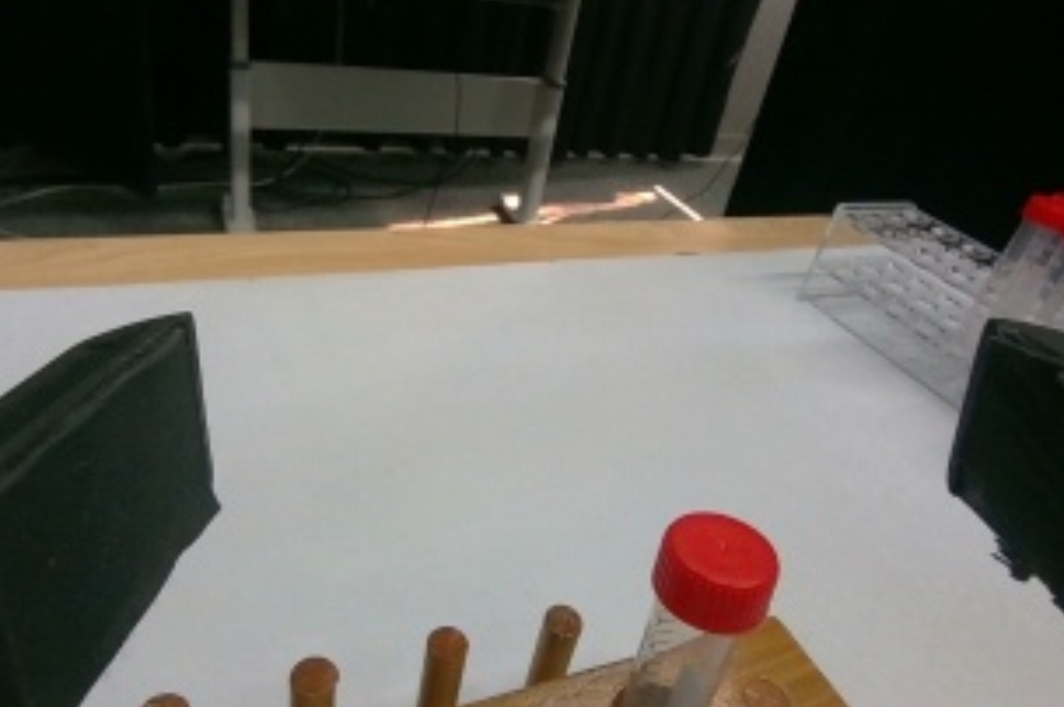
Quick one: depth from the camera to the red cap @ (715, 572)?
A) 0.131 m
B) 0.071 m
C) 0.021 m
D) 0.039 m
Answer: A)
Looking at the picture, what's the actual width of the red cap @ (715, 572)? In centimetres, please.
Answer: 1.9 cm
